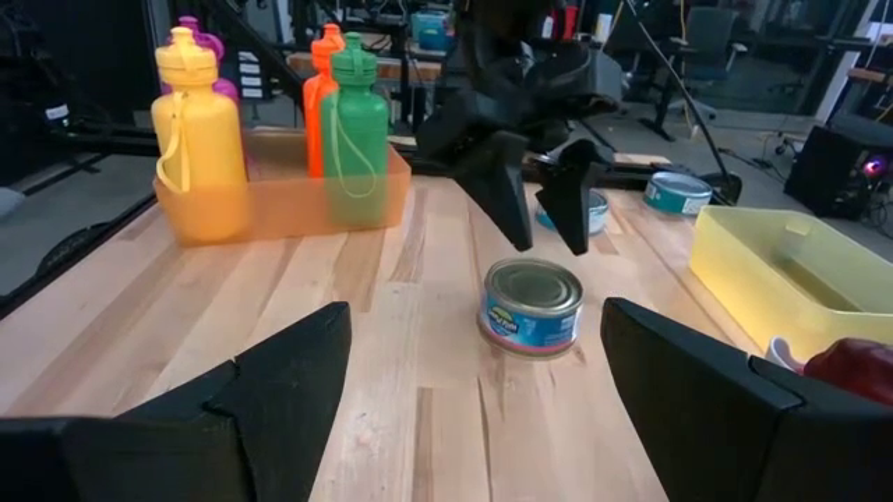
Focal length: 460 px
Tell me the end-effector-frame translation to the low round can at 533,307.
Right: 5.7 centimetres, then down: 10.9 centimetres, then forward: 21.3 centimetres
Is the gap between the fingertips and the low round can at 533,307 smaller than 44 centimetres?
Yes
